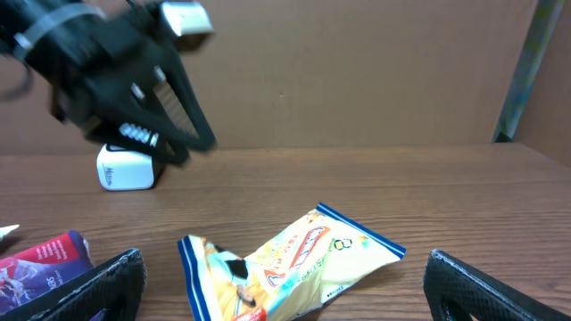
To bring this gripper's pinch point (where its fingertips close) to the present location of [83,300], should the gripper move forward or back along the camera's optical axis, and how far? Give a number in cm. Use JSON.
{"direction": "back", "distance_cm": 2.8}

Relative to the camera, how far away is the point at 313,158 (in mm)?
599

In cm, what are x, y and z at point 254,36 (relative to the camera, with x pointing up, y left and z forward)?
(23.6, 5.4, 55.2)

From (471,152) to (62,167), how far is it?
0.847 meters

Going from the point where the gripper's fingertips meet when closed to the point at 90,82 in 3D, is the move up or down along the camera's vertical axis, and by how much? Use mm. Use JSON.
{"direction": "up", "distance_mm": 81}

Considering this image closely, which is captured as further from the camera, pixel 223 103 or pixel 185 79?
pixel 223 103

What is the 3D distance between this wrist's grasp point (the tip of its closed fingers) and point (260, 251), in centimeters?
25.8

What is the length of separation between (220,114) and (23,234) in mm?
373

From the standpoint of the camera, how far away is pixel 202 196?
1.542 feet

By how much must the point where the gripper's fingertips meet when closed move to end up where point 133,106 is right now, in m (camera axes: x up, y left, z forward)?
(0.068, 0.095, 0.088)

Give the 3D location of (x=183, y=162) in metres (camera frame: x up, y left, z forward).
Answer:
(-0.003, 0.087, 0.252)

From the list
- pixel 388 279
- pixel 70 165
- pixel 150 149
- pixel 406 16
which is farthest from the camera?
pixel 70 165

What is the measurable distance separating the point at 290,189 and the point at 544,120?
1.818ft

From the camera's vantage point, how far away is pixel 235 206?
445 mm

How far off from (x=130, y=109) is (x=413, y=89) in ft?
1.879

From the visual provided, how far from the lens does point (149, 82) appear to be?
0.192 m

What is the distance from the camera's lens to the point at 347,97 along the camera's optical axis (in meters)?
0.608

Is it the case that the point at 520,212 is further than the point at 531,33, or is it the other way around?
the point at 531,33

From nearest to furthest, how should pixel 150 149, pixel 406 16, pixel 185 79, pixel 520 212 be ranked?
pixel 185 79, pixel 150 149, pixel 520 212, pixel 406 16

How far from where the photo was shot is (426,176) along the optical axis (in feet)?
1.712

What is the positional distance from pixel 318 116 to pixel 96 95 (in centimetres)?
49.1

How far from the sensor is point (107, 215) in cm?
42.8

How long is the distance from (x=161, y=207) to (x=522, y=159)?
27.22 inches

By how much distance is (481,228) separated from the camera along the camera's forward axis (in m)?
0.389

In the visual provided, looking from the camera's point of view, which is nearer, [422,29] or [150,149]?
[150,149]

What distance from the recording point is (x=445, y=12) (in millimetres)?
542

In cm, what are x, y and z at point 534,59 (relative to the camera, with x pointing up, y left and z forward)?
(20.5, -51.7, 58.8)
